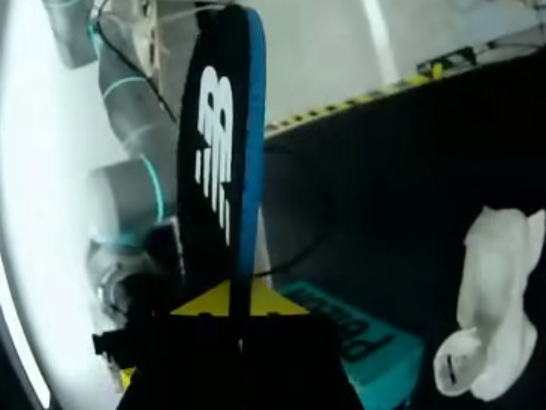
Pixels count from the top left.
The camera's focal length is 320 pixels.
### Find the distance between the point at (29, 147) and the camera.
2.294 metres

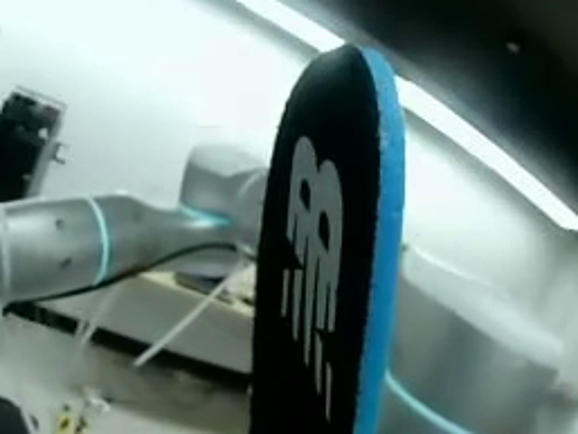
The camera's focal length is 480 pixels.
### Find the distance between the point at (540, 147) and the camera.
3.530 metres

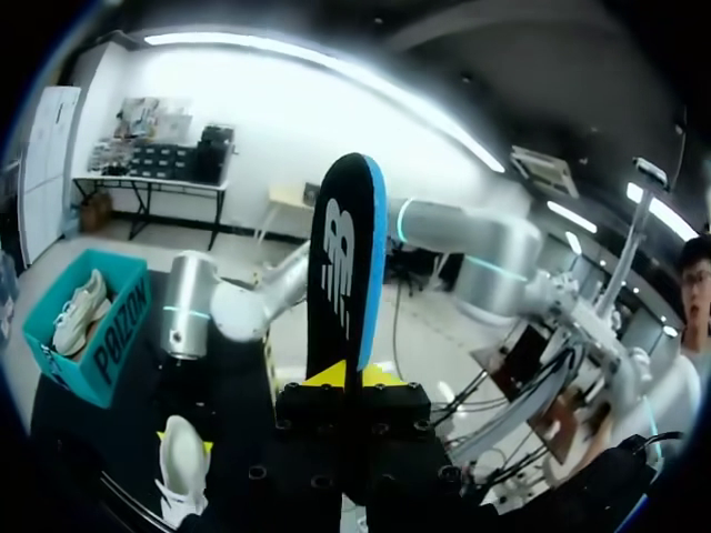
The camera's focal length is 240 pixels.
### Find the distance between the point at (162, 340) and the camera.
0.293 metres

